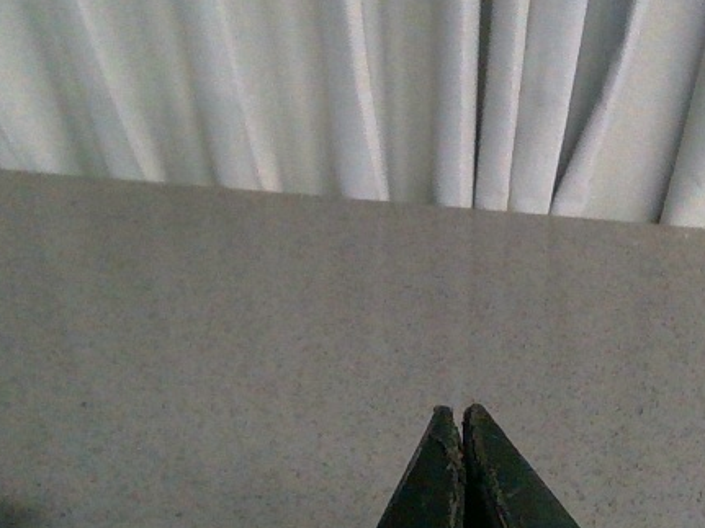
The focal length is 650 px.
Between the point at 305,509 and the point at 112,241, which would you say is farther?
the point at 112,241

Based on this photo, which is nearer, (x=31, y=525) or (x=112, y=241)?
(x=31, y=525)

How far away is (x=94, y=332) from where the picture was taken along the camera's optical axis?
50.4 cm

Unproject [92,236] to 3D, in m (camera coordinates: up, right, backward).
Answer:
(0.026, -0.244, -0.636)

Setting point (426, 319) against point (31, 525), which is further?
point (426, 319)

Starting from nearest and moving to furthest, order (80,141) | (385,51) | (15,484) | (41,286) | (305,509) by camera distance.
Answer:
(305,509) → (15,484) → (41,286) → (385,51) → (80,141)

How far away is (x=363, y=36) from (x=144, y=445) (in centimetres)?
38.9

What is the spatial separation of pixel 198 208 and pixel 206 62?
14.2 cm

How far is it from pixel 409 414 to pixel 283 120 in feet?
1.26

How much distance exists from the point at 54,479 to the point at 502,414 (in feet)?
0.87

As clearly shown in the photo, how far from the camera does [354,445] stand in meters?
0.39

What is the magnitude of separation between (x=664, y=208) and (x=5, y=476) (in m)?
0.56

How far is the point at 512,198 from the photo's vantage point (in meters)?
0.62

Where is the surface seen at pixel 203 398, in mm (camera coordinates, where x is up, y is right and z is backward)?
(-88, -96, -432)

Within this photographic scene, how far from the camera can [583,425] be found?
0.39m

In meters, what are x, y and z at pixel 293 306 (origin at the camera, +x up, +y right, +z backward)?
(-0.034, -0.045, -0.516)

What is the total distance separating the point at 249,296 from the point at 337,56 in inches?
9.44

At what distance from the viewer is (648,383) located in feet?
1.35

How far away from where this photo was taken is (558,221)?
23.73 inches

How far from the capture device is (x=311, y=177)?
0.71m

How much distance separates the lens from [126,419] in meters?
0.42

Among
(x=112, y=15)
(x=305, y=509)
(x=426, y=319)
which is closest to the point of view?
(x=305, y=509)

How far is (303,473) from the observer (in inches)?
14.63
